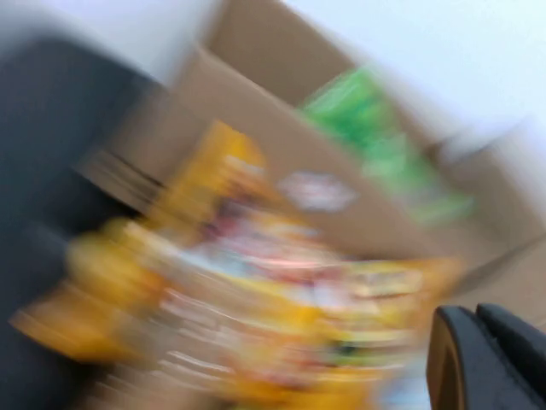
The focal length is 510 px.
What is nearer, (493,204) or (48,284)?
(48,284)

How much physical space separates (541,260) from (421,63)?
23.6 cm

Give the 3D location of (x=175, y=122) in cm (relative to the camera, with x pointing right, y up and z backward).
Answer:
(-6.5, 6.1, -35.4)

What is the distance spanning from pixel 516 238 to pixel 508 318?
0.430 m

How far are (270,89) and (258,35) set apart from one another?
0.190ft

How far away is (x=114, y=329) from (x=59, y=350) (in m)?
0.032

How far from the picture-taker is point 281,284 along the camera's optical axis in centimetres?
32.7

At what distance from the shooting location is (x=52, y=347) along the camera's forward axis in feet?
0.966

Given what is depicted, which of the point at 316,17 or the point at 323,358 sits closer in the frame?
the point at 323,358

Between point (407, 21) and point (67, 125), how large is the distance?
347 mm

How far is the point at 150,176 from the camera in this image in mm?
385

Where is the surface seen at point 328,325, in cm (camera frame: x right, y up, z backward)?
(3.8, -7.5, -34.0)

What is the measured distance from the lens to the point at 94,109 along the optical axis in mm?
468

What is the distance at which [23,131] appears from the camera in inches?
15.42

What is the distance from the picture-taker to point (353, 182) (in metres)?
0.375

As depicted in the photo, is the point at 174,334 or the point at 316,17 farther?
the point at 316,17

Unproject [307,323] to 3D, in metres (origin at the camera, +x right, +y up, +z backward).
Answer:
(0.024, -0.072, -0.333)

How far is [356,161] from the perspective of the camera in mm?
370

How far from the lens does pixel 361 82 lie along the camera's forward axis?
0.436 metres

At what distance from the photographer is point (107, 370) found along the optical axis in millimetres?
309

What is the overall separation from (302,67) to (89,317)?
1.127 feet
